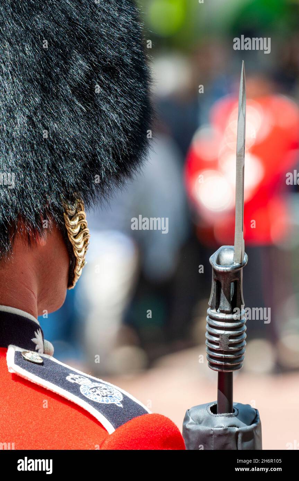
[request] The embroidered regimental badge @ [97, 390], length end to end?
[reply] approximately 2.3 in
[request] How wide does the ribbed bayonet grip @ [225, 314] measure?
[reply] approximately 1.3 in
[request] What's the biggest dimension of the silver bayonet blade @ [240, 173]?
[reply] approximately 7.0 in
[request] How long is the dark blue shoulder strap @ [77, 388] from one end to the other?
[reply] approximately 5.4 in
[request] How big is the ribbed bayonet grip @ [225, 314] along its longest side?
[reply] approximately 4.4 in
